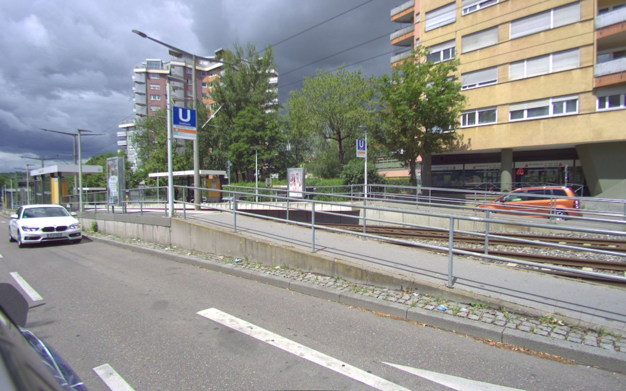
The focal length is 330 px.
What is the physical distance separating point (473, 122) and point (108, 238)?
81.2 ft

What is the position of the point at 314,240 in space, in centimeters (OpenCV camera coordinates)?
(14, 93, 675)

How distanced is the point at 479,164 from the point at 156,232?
2600cm

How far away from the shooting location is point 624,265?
6.27 m

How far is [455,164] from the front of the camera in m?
28.5

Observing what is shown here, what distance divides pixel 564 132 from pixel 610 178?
3.79 metres

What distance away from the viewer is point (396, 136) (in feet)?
75.8

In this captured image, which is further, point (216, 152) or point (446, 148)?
point (216, 152)

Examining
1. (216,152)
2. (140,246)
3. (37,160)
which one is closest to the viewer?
(140,246)

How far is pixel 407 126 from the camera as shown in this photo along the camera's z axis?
23.7 m

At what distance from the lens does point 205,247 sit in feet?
26.1

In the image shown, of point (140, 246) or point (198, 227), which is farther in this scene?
point (140, 246)

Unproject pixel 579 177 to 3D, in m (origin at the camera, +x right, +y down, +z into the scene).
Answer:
(19.61, -1.23, 23.48)

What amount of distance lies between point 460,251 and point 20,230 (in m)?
13.9

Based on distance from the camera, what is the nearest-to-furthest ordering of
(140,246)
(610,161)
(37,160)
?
1. (140,246)
2. (610,161)
3. (37,160)

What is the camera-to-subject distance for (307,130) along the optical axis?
34.0m

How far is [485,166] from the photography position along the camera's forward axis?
1063 inches

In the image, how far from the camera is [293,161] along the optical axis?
2575 inches

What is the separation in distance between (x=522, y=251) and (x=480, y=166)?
21.7 m

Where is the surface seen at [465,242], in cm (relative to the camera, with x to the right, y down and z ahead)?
(479, 144, 991)

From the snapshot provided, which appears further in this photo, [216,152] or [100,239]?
[216,152]

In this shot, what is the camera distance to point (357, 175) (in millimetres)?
28877

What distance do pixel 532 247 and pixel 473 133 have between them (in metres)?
17.8
